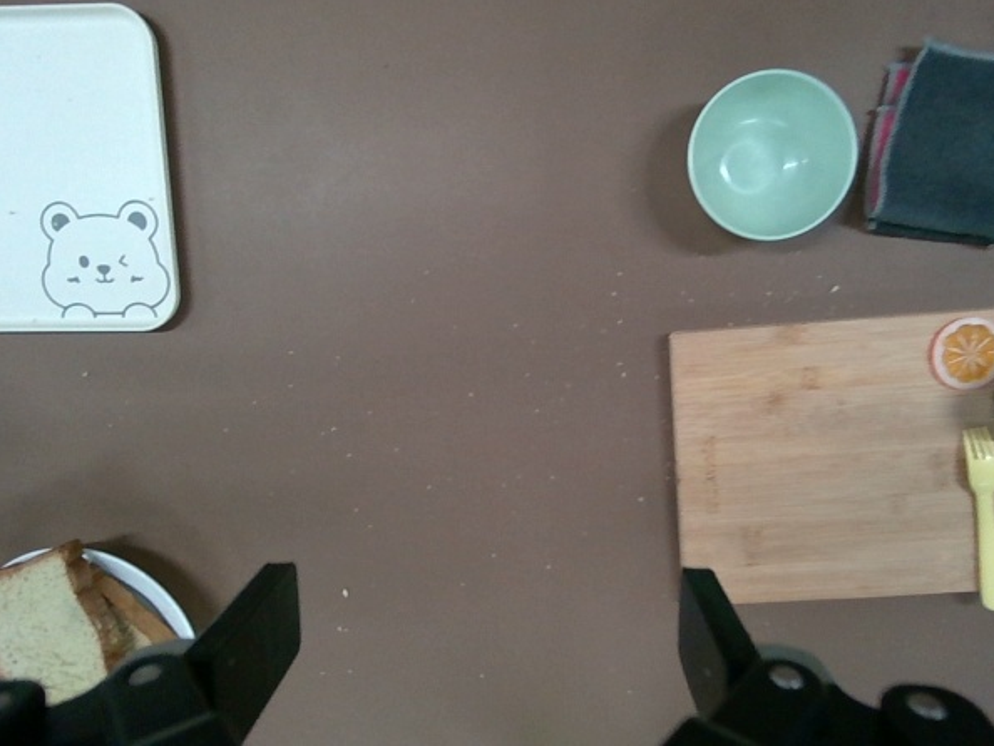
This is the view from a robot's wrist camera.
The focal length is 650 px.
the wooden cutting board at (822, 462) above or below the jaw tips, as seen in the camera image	Above.
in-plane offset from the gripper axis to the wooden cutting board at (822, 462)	Right by 25 cm / down by 8 cm.
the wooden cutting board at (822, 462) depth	53 cm.
